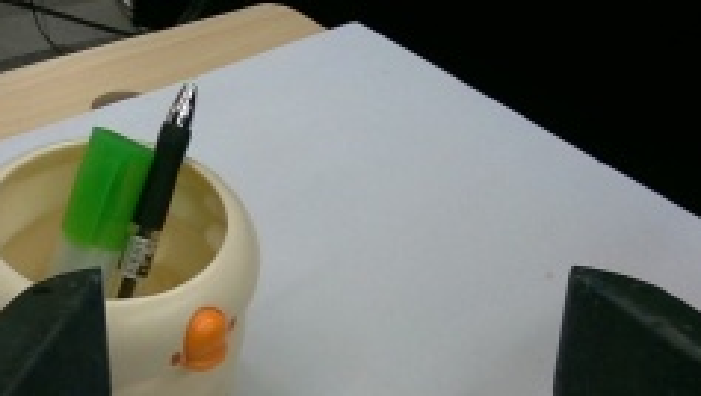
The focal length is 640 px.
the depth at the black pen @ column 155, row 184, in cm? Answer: It's 22.3 centimetres away.
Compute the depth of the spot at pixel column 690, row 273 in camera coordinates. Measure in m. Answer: Approximately 0.434 metres.
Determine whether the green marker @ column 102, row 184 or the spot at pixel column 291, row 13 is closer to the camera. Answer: Pretty sure it's the green marker @ column 102, row 184.
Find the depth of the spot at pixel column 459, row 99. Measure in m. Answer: 0.546 metres or so.
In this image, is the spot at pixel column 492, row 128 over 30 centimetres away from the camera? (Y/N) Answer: Y
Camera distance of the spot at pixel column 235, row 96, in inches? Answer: 18.5 inches.
